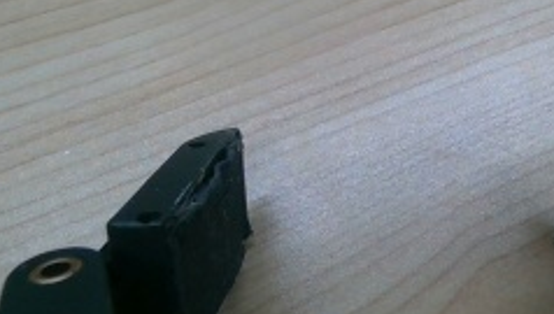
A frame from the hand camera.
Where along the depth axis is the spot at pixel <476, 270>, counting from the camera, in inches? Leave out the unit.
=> 3.8
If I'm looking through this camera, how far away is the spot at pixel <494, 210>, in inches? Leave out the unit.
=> 4.0
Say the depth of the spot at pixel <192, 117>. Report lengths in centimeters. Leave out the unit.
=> 12.2
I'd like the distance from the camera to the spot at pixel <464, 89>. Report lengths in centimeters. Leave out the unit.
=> 11.7
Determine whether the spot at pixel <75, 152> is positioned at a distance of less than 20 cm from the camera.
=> yes
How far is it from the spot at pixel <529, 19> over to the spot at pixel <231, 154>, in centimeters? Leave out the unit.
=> 9.1
